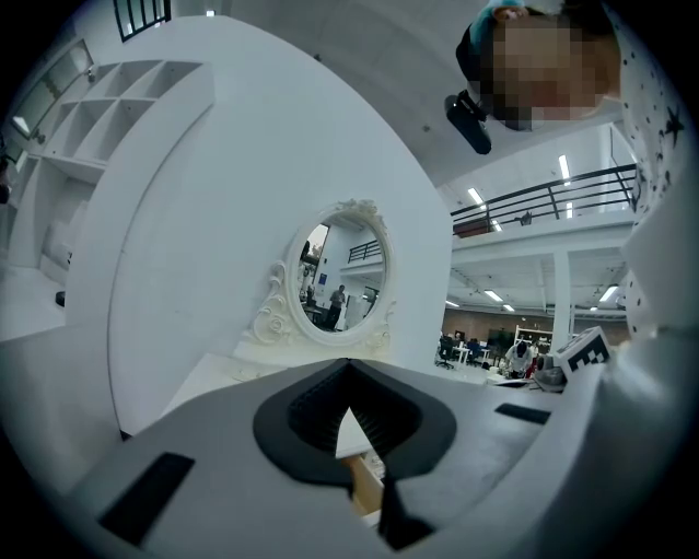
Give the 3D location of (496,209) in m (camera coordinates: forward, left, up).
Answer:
(2.796, -3.257, 1.558)

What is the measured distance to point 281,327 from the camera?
586mm

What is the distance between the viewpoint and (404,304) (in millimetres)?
922

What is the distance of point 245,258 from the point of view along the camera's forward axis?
579 mm

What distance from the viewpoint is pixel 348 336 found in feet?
2.391

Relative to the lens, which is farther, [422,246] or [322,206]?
[422,246]

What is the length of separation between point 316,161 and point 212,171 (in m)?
0.480

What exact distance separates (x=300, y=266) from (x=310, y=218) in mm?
210

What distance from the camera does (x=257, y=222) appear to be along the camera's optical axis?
598 mm

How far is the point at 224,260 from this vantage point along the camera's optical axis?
54.3 centimetres

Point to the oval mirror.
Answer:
(340,272)

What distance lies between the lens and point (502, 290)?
384.1 centimetres

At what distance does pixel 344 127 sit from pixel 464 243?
3.327 metres

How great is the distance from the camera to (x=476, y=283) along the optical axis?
4002 millimetres

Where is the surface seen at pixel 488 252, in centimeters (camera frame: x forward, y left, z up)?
(257.1, -262.9, 51.7)

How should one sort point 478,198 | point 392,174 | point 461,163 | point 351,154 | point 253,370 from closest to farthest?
point 253,370, point 351,154, point 392,174, point 461,163, point 478,198

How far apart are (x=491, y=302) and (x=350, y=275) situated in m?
6.121

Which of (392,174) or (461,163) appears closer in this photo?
(392,174)
